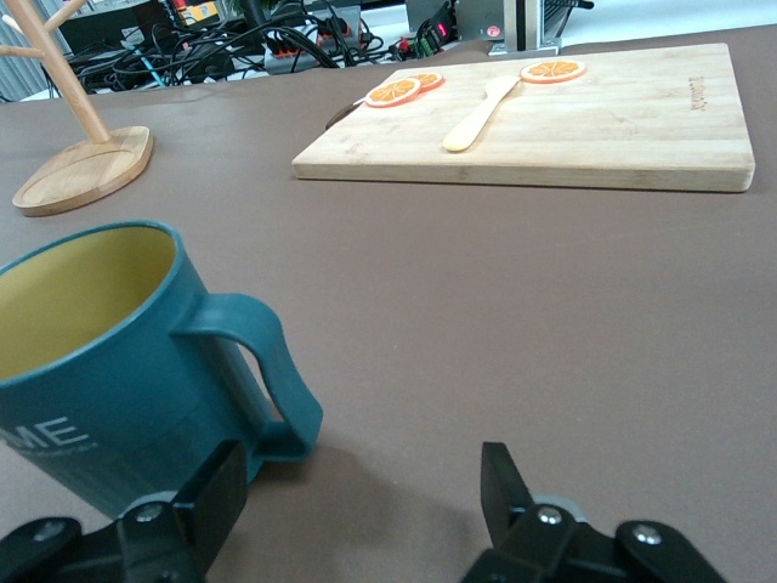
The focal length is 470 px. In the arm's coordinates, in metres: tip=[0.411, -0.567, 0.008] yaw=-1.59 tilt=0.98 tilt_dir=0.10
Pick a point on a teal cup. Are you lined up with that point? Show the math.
Teal cup: at (128, 377)
Going straight down, the gripper lands at: (375, 502)
Error right in the image: about -0.054 m
Error up in the image: about 0.002 m
Image right, in the arm's axes = (cos(yaw), sin(yaw)) = (cos(-1.59), sin(-1.59)) = (-0.019, -1.000)
Image up, in the arm's axes = (-sin(yaw), cos(yaw)) = (1.000, -0.019)
Move = error right * image right + error up * image up = -0.054 * (-0.019, -1.000) + 0.002 * (1.000, -0.019) = (0.003, 0.054) m
New position = tip + move = (0.411, -0.567) + (0.003, 0.054) = (0.414, -0.513) m
Distance to move = sqrt(0.003^2 + 0.054^2) = 0.054 m
Lined up (within 0.02 m)? 0.054 >= 0.02, so no
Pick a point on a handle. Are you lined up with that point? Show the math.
Handle: at (233, 316)
Going straight down, the gripper lands at: (375, 502)
Error right in the image: about -0.026 m
Error up in the image: about 0.020 m
Image right, in the arm's axes = (cos(yaw), sin(yaw)) = (cos(-1.59), sin(-1.59)) = (-0.019, -1.000)
Image up, in the arm's axes = (-sin(yaw), cos(yaw)) = (1.000, -0.019)
Move = error right * image right + error up * image up = -0.026 * (-0.019, -1.000) + 0.020 * (1.000, -0.019) = (0.020, 0.026) m
New position = tip + move = (0.411, -0.567) + (0.020, 0.026) = (0.431, -0.541) m
Distance to move = sqrt(0.020^2 + 0.026^2) = 0.033 m
Lined up (within 0.02 m)? 0.033 >= 0.02, so no
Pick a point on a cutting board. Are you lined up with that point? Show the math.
Cutting board: at (651, 120)
Going straight down, the gripper lands at: (375, 502)
Error right in the image: about 0.202 m
Error up in the image: about 0.249 m
Image right, in the arm's axes = (cos(yaw), sin(yaw)) = (cos(-1.59), sin(-1.59)) = (-0.019, -1.000)
Image up, in the arm's axes = (-sin(yaw), cos(yaw)) = (1.000, -0.019)
Move = error right * image right + error up * image up = 0.202 * (-0.019, -1.000) + 0.249 * (1.000, -0.019) = (0.245, -0.207) m
New position = tip + move = (0.411, -0.567) + (0.245, -0.207) = (0.656, -0.774) m
Distance to move = sqrt(0.245^2 + (-0.207)^2) = 0.321 m
Lined up (within 0.02 m)? 0.321 >= 0.02, so no
